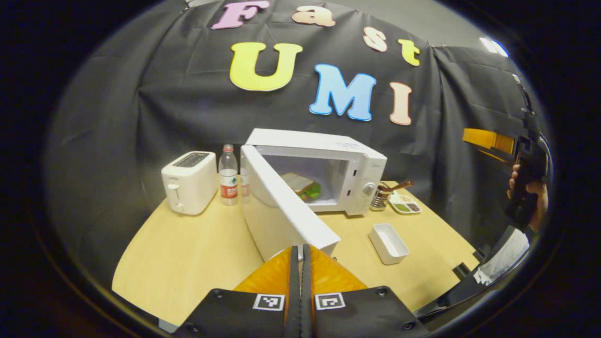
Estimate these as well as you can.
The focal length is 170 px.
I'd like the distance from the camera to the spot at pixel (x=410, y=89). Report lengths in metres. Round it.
0.83
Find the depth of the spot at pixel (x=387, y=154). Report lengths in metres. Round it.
0.95
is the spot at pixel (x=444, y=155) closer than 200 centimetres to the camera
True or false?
True.
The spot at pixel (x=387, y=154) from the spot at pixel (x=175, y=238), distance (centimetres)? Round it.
113
